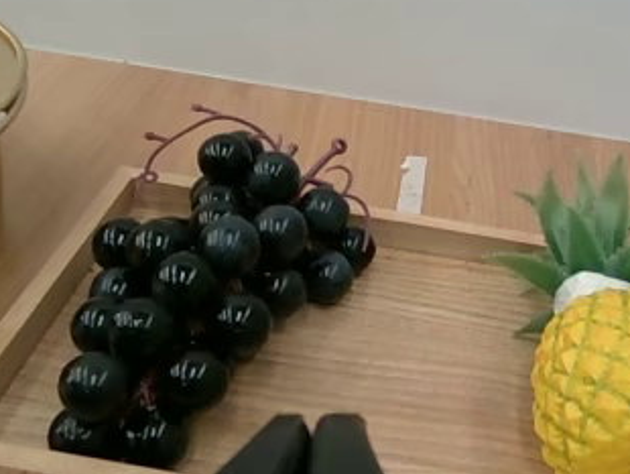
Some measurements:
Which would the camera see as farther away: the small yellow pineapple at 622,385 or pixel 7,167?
pixel 7,167
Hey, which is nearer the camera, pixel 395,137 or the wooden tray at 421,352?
the wooden tray at 421,352
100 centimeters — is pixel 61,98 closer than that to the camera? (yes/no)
yes
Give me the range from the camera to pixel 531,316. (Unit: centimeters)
about 32.1 centimeters
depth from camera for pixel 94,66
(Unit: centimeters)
about 50.0 centimeters
